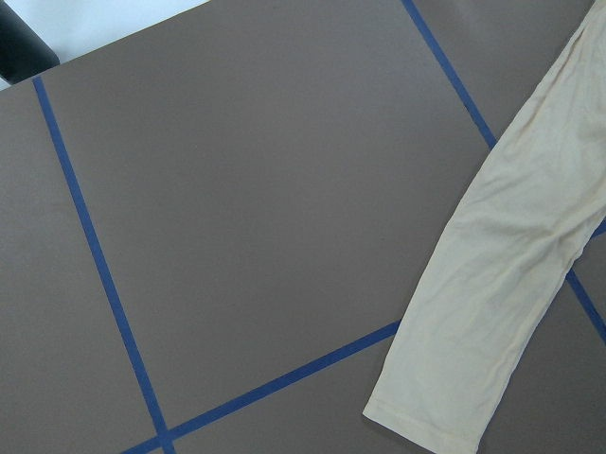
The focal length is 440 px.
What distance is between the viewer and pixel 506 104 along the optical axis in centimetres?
44.8

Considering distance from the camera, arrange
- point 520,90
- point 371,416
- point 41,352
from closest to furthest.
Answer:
point 371,416, point 41,352, point 520,90

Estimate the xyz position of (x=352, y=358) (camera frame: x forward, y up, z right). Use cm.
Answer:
(40.2, -11.8, 4.5)

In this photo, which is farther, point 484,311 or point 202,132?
point 202,132

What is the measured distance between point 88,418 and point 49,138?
28.2 cm

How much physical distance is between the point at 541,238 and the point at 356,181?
18.2 centimetres

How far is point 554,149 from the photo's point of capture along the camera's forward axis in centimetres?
43.5

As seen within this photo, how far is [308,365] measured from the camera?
0.402 m

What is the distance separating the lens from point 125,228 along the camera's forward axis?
0.435 metres

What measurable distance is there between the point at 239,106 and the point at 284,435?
0.322 m

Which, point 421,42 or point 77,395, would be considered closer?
point 77,395

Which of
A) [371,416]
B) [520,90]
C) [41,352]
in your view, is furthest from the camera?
[520,90]

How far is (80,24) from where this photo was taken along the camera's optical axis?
59.5 centimetres

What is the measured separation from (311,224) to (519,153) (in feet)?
0.712

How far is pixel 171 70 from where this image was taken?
0.470 meters

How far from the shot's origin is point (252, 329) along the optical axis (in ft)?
1.346

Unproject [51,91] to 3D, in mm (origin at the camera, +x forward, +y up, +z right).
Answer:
(470, 148, -269)

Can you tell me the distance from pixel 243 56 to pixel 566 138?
0.340 meters

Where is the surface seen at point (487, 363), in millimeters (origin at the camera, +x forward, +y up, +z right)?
(394, -120, 165)

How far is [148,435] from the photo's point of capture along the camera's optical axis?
0.394 m

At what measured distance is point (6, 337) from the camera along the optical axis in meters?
0.417

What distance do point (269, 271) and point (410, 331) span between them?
14.2 centimetres

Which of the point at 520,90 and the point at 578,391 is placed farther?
the point at 520,90
